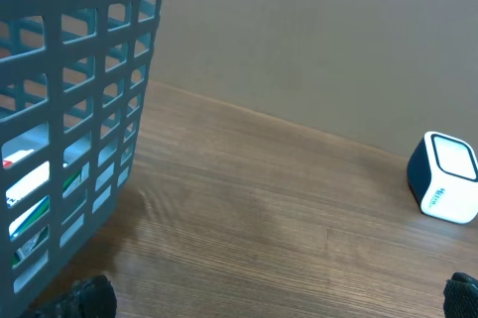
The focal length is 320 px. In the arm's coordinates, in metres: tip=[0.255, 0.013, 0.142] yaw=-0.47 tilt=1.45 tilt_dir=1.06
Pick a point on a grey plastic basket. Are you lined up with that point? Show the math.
Grey plastic basket: at (59, 54)
Spot straight below the gripper: below the picture
Error right in the picture ~ -0.106 m
Error up in the picture ~ 0.085 m
Picture right, in the arm's axes = (cos(yaw), sin(yaw)) = (cos(-0.47), sin(-0.47)) = (0.892, -0.453)
Picture up, in the arm's axes = (-sin(yaw), cos(yaw)) = (0.453, 0.892)
Move = error right * picture right + error up * picture up = -0.106 * (0.892, -0.453) + 0.085 * (0.453, 0.892) = (-0.056, 0.124) m
Goal = tip + move = (0.255, 0.013) + (-0.056, 0.124) = (0.199, 0.137) m
Distance to move = sqrt((-0.056)**2 + 0.124**2) = 0.136 m
Lined up (within 0.02 m)? 0.136 >= 0.02, so no
